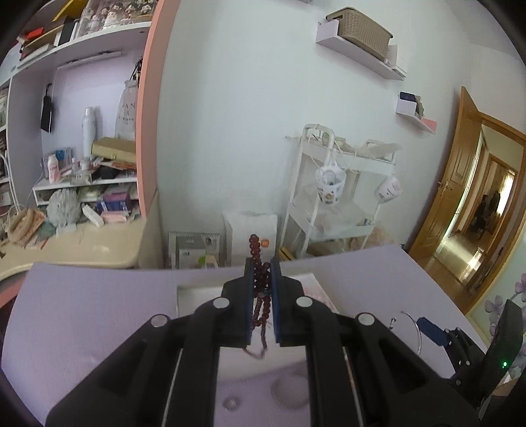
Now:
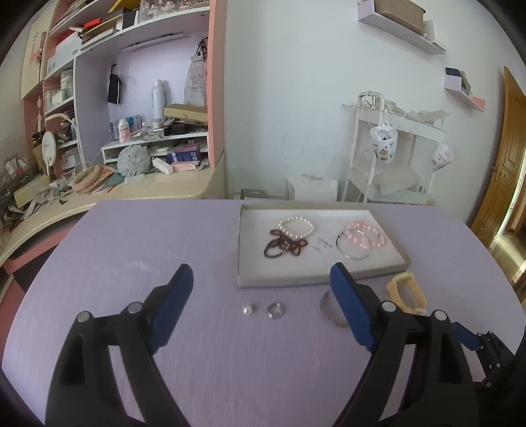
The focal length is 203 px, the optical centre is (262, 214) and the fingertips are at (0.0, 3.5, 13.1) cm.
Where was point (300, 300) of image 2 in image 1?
[251, 389]
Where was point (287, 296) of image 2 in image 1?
[238, 388]
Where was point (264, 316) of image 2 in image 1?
[222, 410]
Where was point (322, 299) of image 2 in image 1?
[271, 386]
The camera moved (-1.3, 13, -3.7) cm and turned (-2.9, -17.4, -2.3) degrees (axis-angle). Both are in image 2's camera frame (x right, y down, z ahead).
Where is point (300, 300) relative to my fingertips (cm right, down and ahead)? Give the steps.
In image 1: (251, 389)
Lens distortion: too large to triangulate
Depth ≈ 25.8 cm
Right of the camera ≈ 5.3 cm
Down from the camera ≈ 11.8 cm
Offset = (right, down, depth) - fingertips = (5.3, 11.8, 25.8) - (0.0, 3.5, 13.1) = (5.3, 8.3, 12.7) cm
Would closing now pinch that exact spot? no
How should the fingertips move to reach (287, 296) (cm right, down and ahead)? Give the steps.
In image 1: (238, 388)
Lens distortion: too large to triangulate
Depth ≈ 26.4 cm
Right of the camera ≈ 3.5 cm
Down from the camera ≈ 11.4 cm
Offset = (right, down, depth) - fingertips = (3.5, 11.4, 26.4) - (0.0, 3.5, 13.1) = (3.5, 7.9, 13.3) cm
Would closing now pinch that exact spot? no
